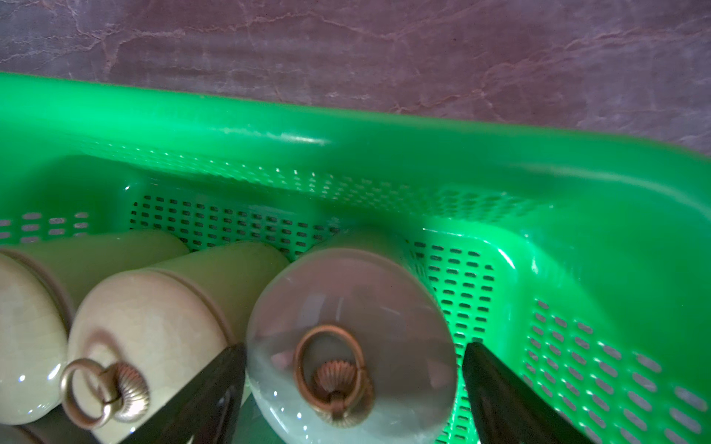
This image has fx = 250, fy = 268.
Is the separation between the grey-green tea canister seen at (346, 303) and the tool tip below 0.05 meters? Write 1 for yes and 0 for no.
1

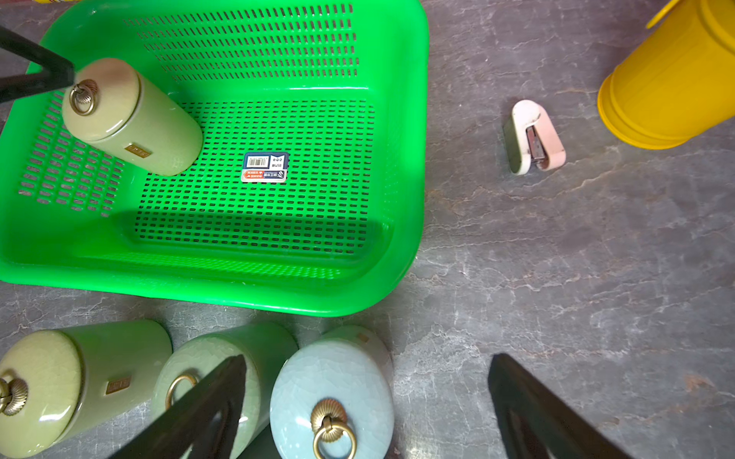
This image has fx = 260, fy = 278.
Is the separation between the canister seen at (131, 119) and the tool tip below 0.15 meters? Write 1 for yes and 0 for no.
0

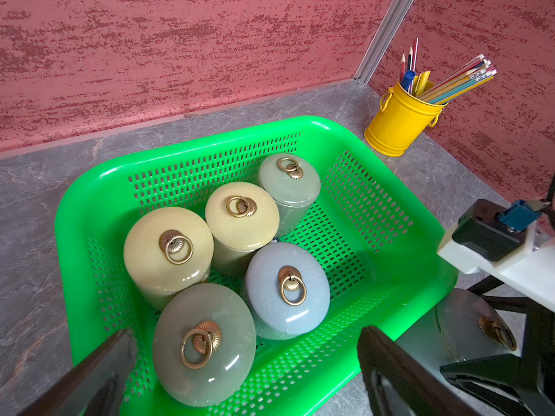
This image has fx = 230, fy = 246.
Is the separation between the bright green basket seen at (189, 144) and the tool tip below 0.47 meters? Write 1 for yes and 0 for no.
1

